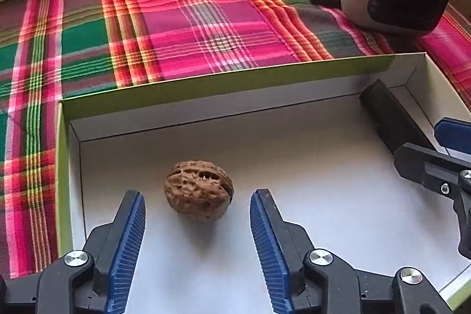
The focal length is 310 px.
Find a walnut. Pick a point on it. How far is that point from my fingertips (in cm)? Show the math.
Where the fingertips would meet: pixel (195, 200), depth ≈ 13.1 cm
Walnut: pixel (197, 189), depth ≈ 12.5 cm
Forward = object depth - fingertip depth = 12.5 - 13.1 = -0.6 cm
Right of the fingertips ≈ 0.1 cm
Down from the fingertips ≈ -0.6 cm
Straight-line distance = sqrt(forward^2 + right^2 + down^2) = sqrt((-0.6)^2 + 0.1^2 + (-0.6)^2) = 0.9 cm
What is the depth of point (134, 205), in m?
0.108
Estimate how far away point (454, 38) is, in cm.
26.8
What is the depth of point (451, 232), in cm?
13.2
